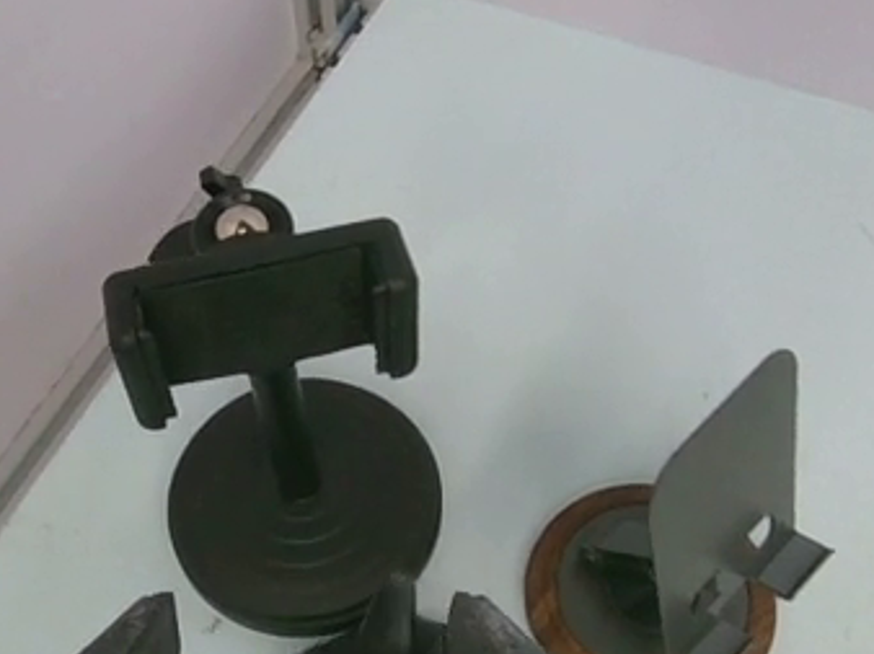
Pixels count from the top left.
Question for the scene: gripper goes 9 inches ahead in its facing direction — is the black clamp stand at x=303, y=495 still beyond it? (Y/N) N
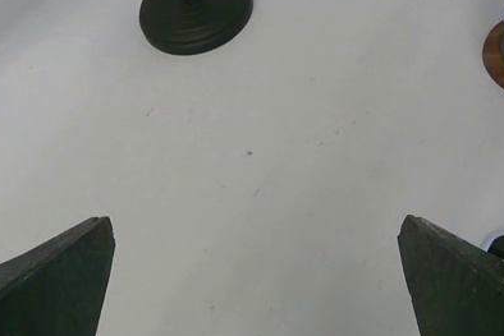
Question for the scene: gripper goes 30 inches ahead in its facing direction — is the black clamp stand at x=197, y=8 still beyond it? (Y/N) N
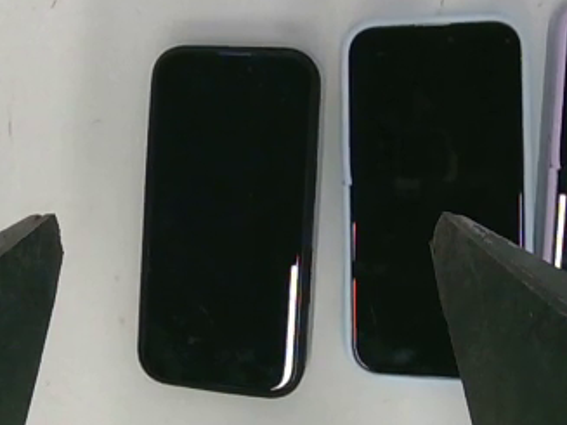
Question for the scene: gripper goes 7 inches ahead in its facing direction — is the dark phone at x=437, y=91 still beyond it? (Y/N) N
